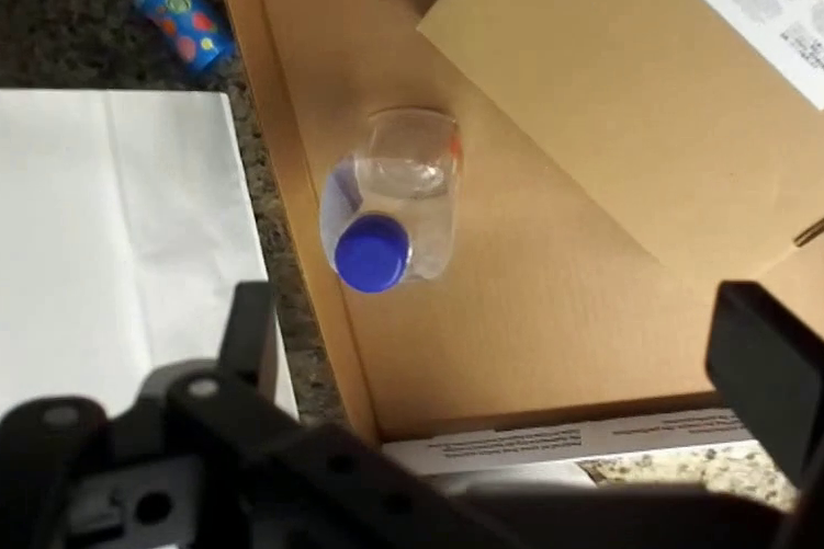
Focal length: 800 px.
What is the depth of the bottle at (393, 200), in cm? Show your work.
Physical size ≈ 6.4 cm
Opposite edges: (321, 195), (456, 206)
Apparent size = √((456 − 321)² + (206 − 195)²) = 135 px
Depth = focal length × physical size ÷ apparent size = 800 × 6.4 ÷ 135 = 37.9 cm
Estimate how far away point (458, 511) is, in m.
0.084
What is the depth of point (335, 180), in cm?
38.0
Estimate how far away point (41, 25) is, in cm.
52.1
